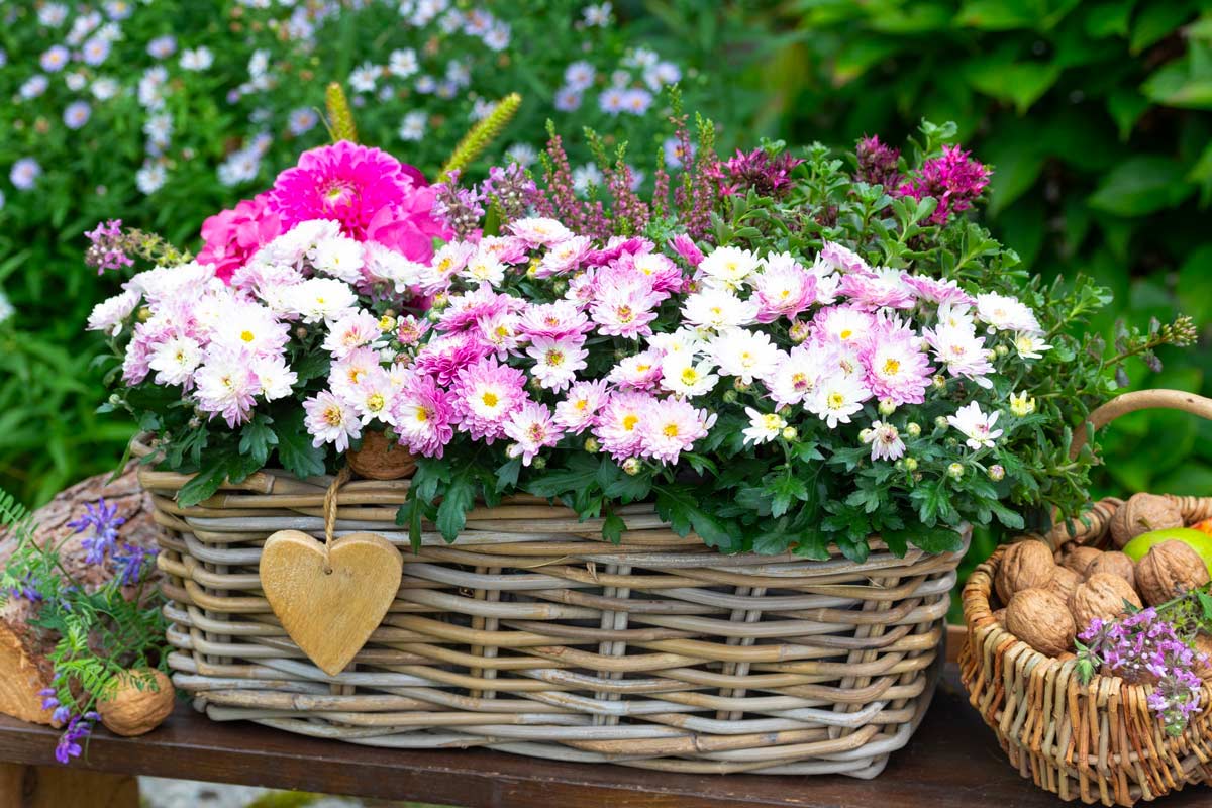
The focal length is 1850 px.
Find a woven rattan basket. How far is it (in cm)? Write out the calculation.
Pixel: (560, 638)
Edges: (166, 590), (935, 675)
Size in pixels = sqrt((935 - 166)^2 + (675 - 590)^2) = 774 px
Real size: about 39.3 cm
Depth = focal length * real size / size in pixels = 1850 * 39.3 / 774 = 93.9 cm
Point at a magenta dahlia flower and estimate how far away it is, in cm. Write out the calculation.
Pixel: (362, 196)
Edges: (279, 175), (446, 228)
Size in pixels = sqrt((446 - 279)^2 + (228 - 175)^2) = 175 px
Real size: about 9.7 cm
Depth = focal length * real size / size in pixels = 1850 * 9.7 / 175 = 102.5 cm
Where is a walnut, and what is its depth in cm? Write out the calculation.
Pixel: (137, 704)
Edges: (101, 722), (171, 686)
Size in pixels = sqrt((171 - 101)^2 + (722 - 686)^2) = 79 px
Real size: about 4.2 cm
Depth = focal length * real size / size in pixels = 1850 * 4.2 / 79 = 98.4 cm
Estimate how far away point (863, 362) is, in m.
0.88
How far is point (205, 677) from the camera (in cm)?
98.5
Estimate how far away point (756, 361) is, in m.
0.87
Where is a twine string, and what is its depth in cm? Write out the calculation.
Pixel: (332, 511)
Edges: (325, 573), (341, 467)
Size in pixels = sqrt((341 - 325)^2 + (573 - 467)^2) = 107 px
Real size: about 5.4 cm
Depth = focal length * real size / size in pixels = 1850 * 5.4 / 107 = 93.4 cm
